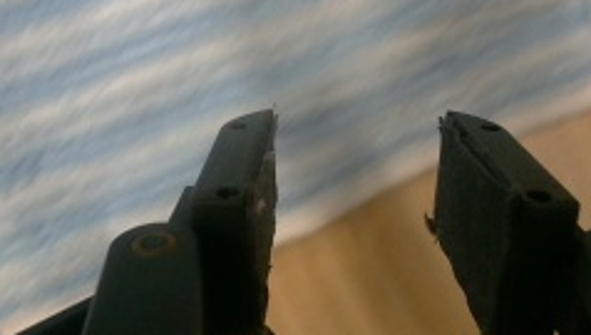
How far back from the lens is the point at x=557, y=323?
7.5 cm

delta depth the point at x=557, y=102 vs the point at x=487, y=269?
8.3 cm

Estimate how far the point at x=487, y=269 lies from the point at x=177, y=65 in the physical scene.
10.9 cm

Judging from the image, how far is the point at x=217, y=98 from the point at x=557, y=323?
11.1 cm

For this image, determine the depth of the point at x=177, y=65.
15.7 cm

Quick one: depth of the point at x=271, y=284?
16.9 cm

